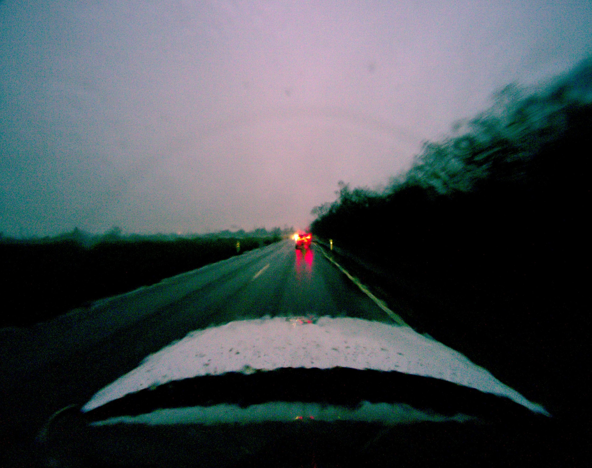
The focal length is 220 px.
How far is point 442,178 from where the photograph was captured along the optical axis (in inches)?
479

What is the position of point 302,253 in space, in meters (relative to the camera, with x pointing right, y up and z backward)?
(0.27, -2.24, -23.74)

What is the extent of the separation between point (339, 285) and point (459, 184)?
8945mm

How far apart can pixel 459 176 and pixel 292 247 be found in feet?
54.1

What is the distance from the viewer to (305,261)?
23.8 metres

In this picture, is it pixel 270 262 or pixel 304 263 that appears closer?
pixel 270 262

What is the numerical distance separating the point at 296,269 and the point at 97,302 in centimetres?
632

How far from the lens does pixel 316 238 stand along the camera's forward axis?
24.0 metres

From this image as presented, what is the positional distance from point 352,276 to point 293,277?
2.04 meters

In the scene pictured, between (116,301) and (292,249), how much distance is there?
60.2 ft

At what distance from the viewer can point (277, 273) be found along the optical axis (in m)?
8.55

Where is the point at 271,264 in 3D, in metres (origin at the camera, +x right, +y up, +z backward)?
(-1.44, -1.59, -11.21)

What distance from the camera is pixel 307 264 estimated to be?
23811 millimetres

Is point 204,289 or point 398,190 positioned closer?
point 204,289

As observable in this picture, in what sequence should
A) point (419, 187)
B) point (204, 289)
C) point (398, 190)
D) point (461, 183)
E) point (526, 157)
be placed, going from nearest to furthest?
point (204, 289), point (526, 157), point (461, 183), point (419, 187), point (398, 190)

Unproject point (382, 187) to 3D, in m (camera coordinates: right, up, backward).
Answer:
(7.61, 4.10, -20.50)

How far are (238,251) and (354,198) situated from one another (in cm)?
1726

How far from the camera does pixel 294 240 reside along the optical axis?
23912mm

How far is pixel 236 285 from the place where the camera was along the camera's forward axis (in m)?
6.69

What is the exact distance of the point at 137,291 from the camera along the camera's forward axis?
681 cm

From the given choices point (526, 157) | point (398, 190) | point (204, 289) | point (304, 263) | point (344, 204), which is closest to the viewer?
point (204, 289)

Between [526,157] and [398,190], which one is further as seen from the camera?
[398,190]

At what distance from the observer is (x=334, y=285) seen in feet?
21.3
